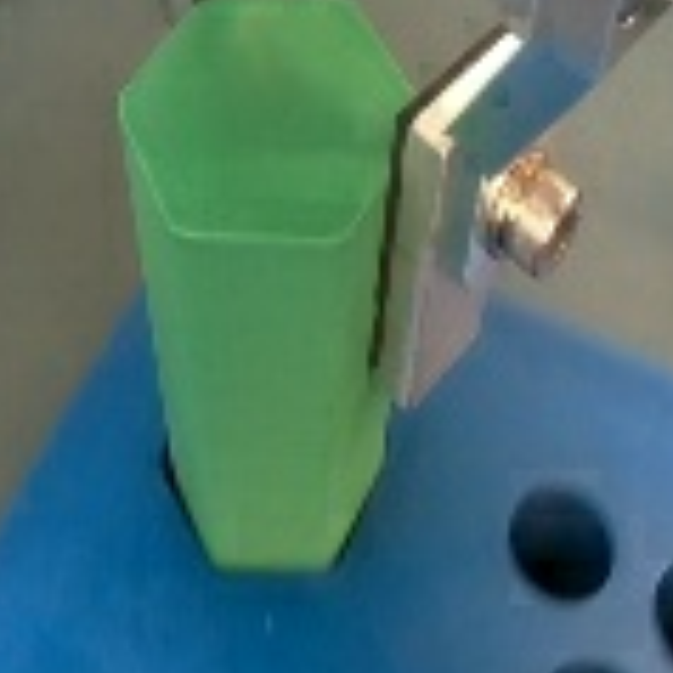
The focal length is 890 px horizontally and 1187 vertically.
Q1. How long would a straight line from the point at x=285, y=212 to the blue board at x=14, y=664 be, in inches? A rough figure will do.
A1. Approximately 3in.

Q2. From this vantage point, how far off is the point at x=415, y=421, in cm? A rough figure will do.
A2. Somewhere near 17cm.

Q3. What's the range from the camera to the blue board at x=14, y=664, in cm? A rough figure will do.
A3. It's about 15cm away.

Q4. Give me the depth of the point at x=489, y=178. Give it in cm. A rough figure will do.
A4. Roughly 12cm.

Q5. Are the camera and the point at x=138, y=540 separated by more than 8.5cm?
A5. yes

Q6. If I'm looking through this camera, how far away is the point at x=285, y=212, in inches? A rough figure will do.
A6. It's roughly 5in from the lens.

